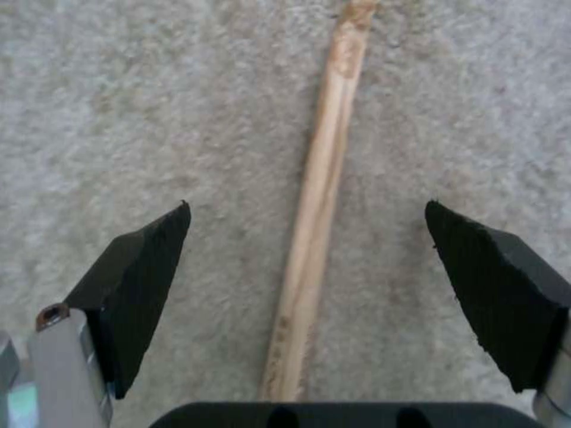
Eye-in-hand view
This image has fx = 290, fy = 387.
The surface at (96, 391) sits 61 mm from the camera.
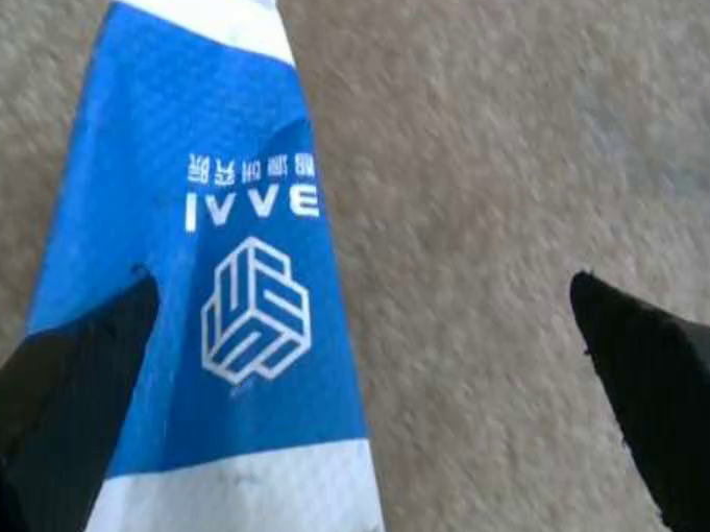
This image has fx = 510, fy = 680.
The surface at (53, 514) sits 74 mm from the camera.
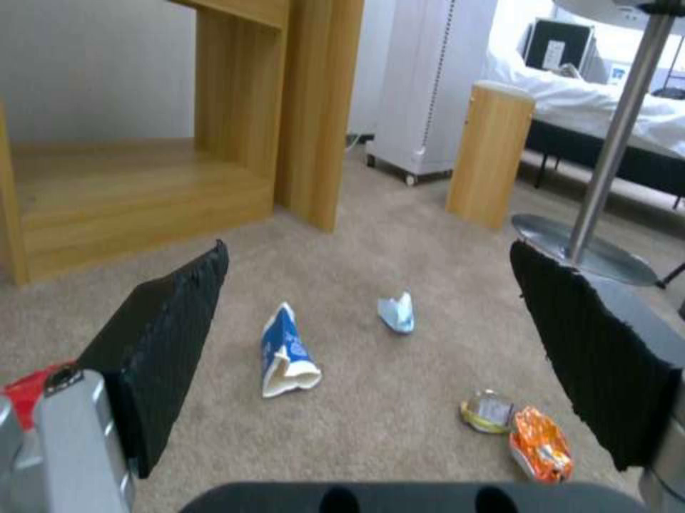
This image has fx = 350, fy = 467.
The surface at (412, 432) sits 520 mm from the camera.
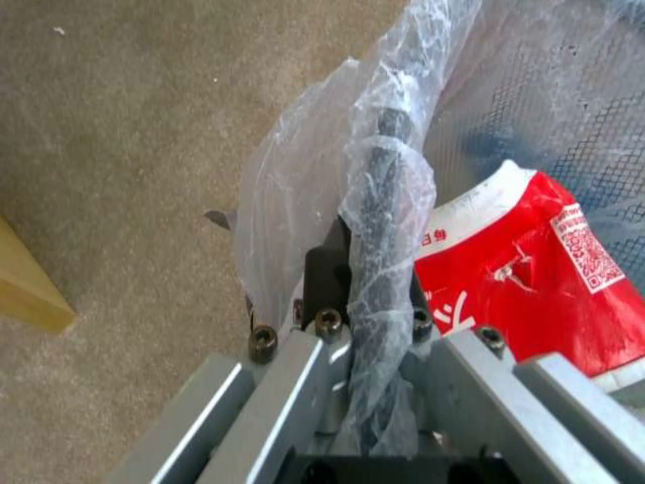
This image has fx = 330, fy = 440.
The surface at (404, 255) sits 95 mm from the camera.
